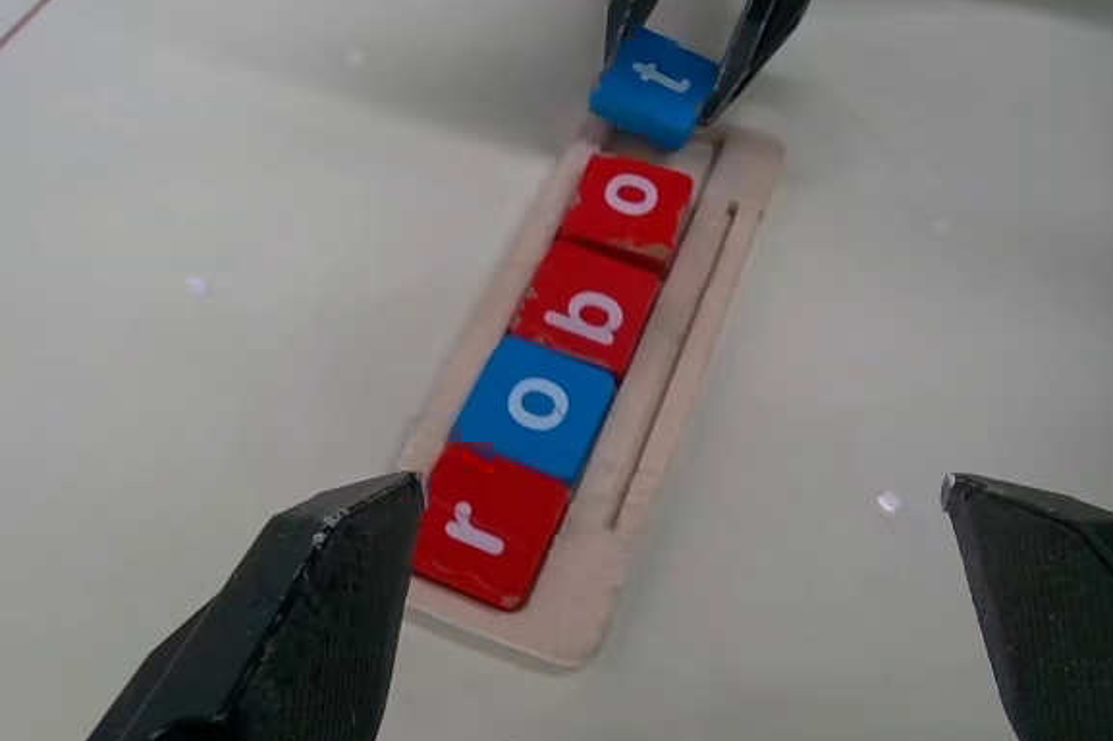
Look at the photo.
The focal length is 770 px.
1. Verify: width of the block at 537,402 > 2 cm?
yep
